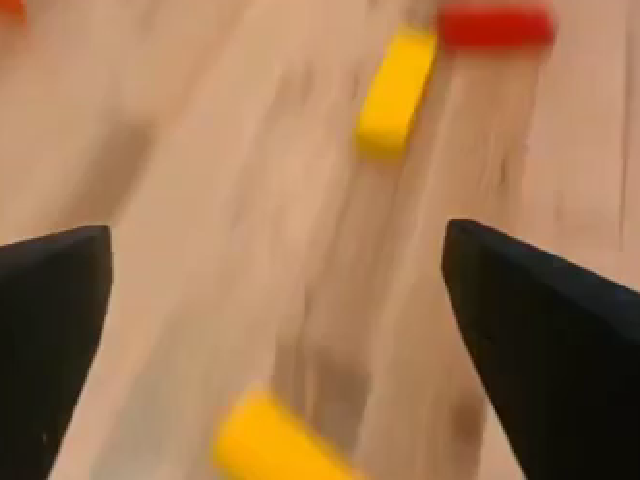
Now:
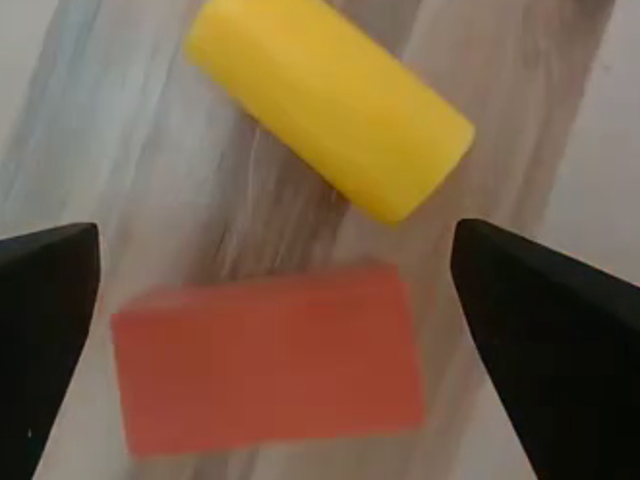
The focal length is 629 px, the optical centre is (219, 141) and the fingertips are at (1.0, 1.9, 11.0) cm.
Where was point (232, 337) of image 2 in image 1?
out of view
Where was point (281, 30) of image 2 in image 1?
[270, 442]
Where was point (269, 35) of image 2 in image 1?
[263, 446]
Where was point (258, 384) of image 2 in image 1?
out of view
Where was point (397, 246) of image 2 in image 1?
out of view
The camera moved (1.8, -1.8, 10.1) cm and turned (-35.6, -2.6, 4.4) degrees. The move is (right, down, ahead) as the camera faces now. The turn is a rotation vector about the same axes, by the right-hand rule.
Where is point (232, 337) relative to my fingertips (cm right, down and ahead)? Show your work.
Match in image 1: out of view, so can't triangulate
Depth: about 13.4 cm
Right of the camera = (x - centre x) * depth / focal length = (232 - 219) * 13.4 / 629 = 0.3 cm
Down from the camera = (y - centre y) * depth / focal length = (337 - 141) * 13.4 / 629 = 4.2 cm
Offset = (right, down, depth) - fingertips = (0.3, 4.2, 13.4) - (1.0, 1.9, 11.0) = (-0.7, 2.3, 2.4) cm
Between the fingers? no
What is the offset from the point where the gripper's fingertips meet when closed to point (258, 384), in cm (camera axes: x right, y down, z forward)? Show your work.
Match in image 1: out of view, so can't triangulate
Depth: about 13.3 cm
Right of the camera = (x - centre x) * depth / focal length = (258 - 219) * 13.3 / 629 = 0.8 cm
Down from the camera = (y - centre y) * depth / focal length = (384 - 141) * 13.3 / 629 = 5.1 cm
Offset = (right, down, depth) - fingertips = (0.8, 5.1, 13.3) - (1.0, 1.9, 11.0) = (-0.2, 3.2, 2.3) cm
Between the fingers? no
